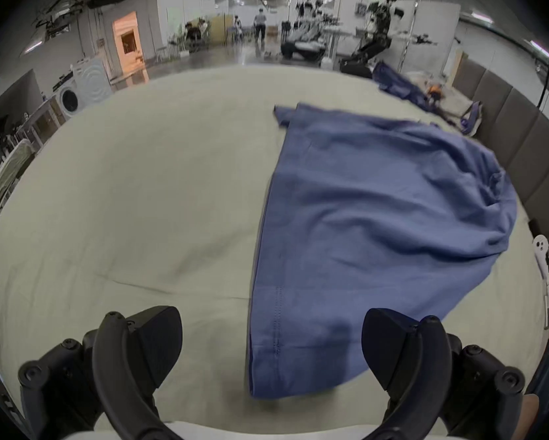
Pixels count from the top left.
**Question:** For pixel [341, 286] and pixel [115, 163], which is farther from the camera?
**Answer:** Pixel [115, 163]

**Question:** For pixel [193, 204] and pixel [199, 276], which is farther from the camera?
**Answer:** Pixel [193, 204]

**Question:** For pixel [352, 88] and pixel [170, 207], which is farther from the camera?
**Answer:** Pixel [352, 88]

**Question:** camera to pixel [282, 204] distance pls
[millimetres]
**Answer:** Roughly 160 millimetres

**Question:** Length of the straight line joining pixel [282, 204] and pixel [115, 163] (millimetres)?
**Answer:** Roughly 248 millimetres

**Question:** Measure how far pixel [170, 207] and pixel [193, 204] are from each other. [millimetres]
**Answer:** Roughly 23 millimetres

